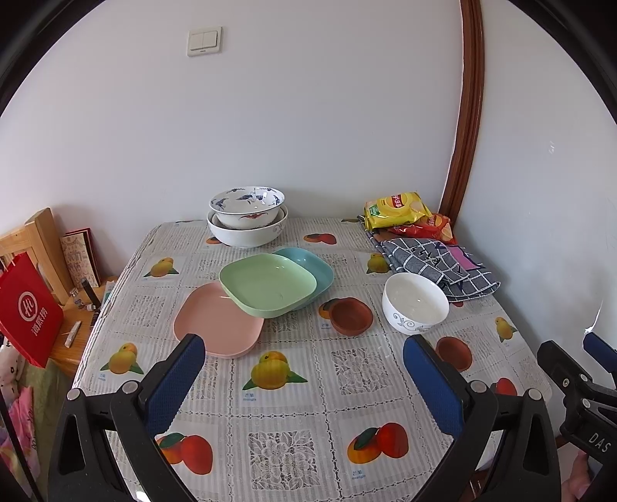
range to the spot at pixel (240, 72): 0.435 meters
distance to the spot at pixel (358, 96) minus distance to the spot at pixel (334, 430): 0.270 meters
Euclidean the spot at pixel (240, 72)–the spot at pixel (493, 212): 0.827 meters
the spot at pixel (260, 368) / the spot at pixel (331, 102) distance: 0.637 meters
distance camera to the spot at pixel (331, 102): 0.521 meters
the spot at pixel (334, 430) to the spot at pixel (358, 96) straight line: 0.736 meters
